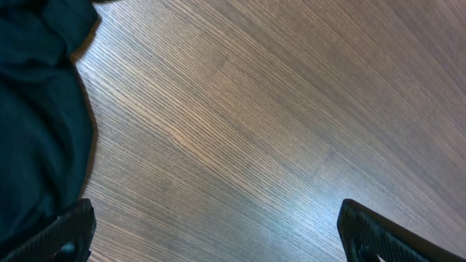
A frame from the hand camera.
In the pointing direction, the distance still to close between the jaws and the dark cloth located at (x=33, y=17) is 13.4 cm.
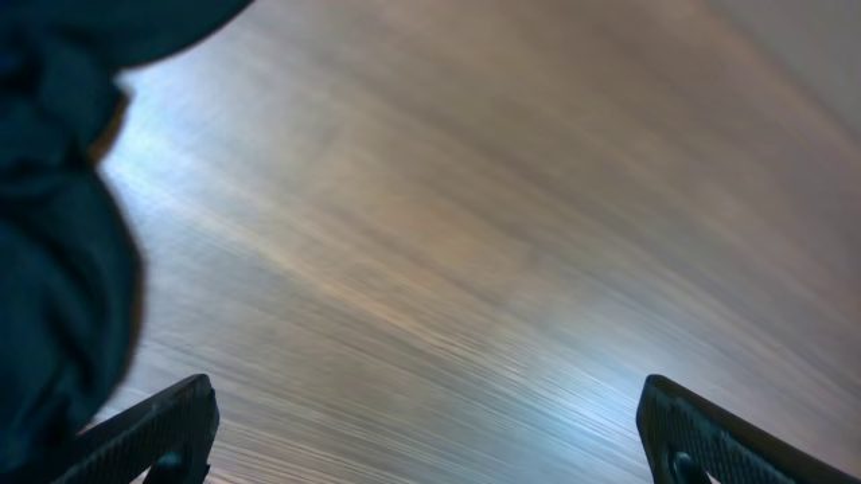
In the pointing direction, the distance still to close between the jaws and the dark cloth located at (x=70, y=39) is 18.4 cm.
